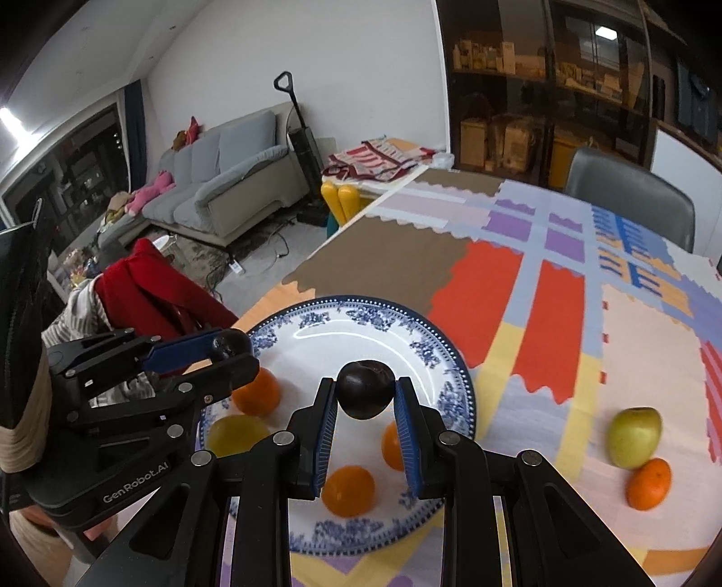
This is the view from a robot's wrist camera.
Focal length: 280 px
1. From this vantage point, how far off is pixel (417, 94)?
114.6 cm
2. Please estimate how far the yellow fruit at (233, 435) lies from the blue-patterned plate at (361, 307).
15.7 cm
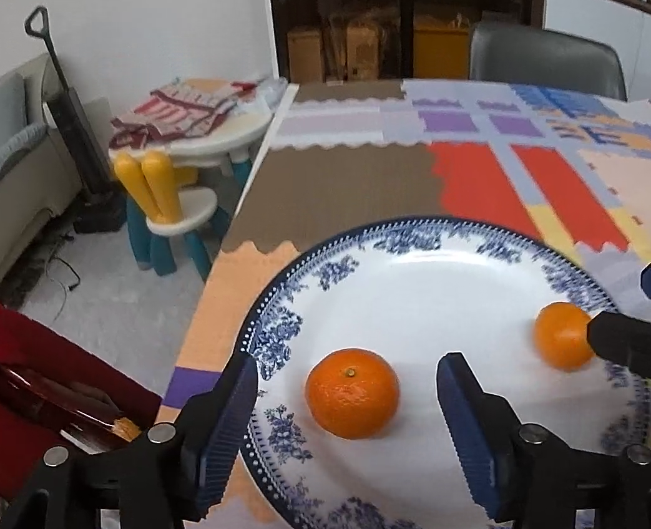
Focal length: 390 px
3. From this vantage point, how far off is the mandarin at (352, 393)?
14.6 cm
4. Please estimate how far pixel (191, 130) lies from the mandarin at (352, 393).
116.7 cm
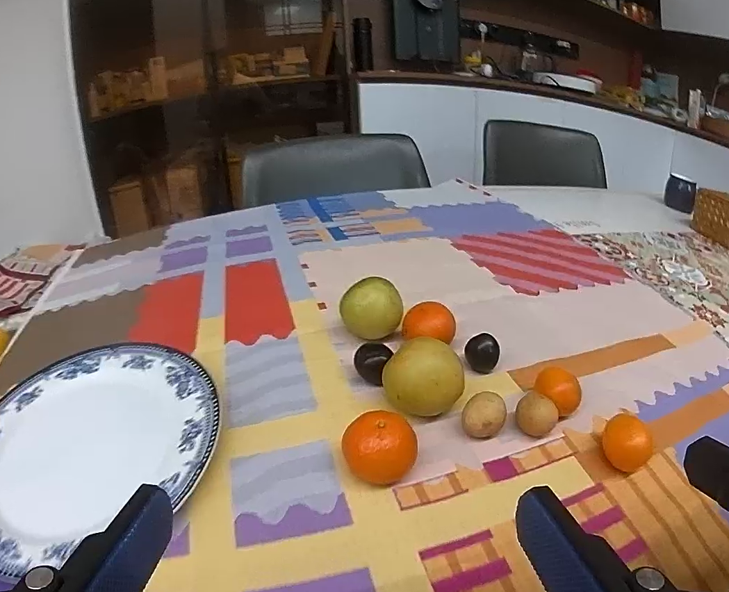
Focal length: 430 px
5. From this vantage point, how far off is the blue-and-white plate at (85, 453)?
22.6 cm
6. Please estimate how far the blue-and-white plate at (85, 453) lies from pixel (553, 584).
27.8 cm
